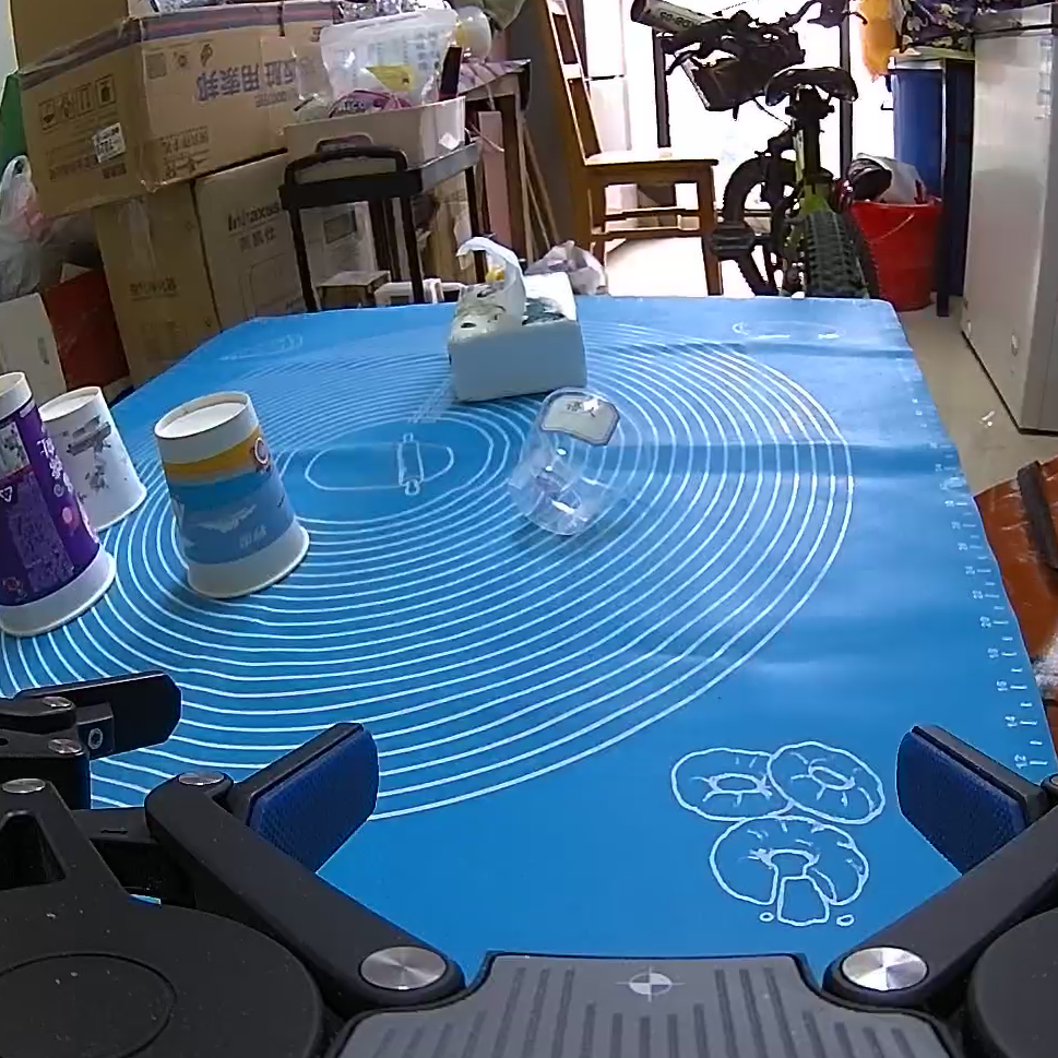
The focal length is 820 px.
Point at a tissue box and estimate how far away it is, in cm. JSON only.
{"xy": [539, 356], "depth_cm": 53.8}
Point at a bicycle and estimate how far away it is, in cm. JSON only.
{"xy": [812, 248], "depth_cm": 84.3}
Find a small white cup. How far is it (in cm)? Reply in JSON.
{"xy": [79, 420], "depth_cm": 40.8}
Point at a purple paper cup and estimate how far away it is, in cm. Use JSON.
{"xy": [48, 568], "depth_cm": 34.2}
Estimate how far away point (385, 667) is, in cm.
32.2
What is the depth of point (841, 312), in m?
0.683
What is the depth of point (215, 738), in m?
0.286
